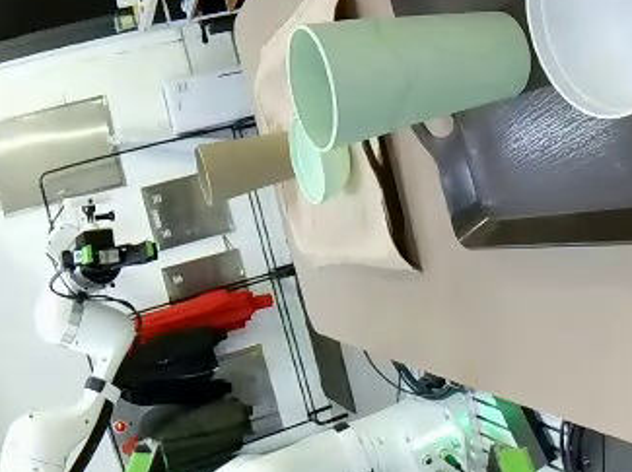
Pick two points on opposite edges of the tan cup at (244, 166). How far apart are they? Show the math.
True span ≈ 7.0 cm
Edge pixels: (240, 141), (249, 190)
Span in pixels = √((249 − 240)² + (190 − 141)²) = 50 px
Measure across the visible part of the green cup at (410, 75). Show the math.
True span ≈ 7.1 cm
Edge pixels: (399, 18), (420, 121)
Span in pixels = √((420 − 399)² + (121 − 18)²) = 105 px
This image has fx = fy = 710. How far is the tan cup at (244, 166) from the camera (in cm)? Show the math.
Distance = focal length × true span / span in pixels = 710 × 7.0 / 50 = 99.4 cm
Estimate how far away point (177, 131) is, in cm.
416.8
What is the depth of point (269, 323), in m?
4.583
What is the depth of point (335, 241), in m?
0.992
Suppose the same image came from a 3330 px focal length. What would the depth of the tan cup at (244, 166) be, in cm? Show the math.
Distance = focal length × true span / span in pixels = 3330 × 7.0 / 50 = 466.2 cm
